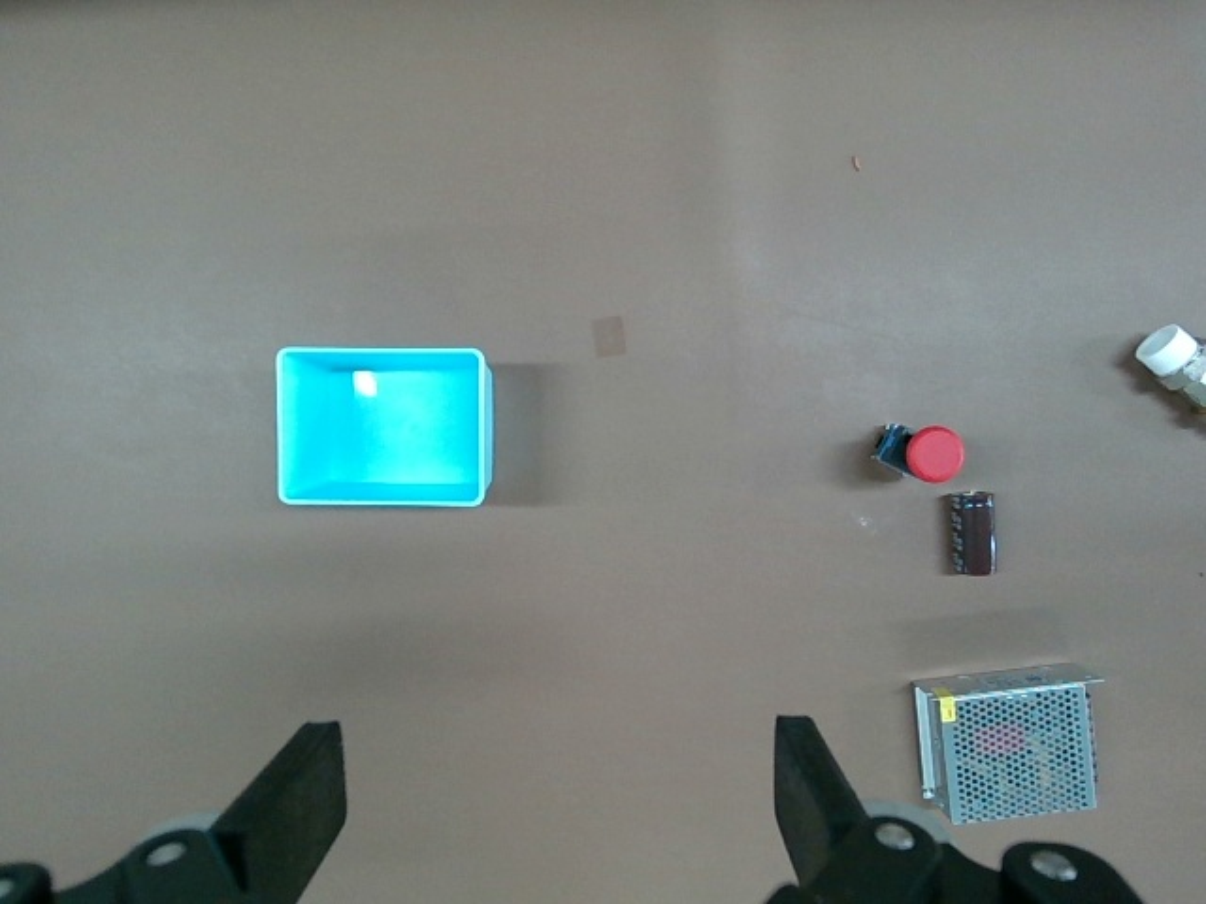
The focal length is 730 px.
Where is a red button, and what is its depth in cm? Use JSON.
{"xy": [935, 447], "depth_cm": 48.4}
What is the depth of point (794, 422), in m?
0.57
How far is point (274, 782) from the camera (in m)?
0.12
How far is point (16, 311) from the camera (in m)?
0.57
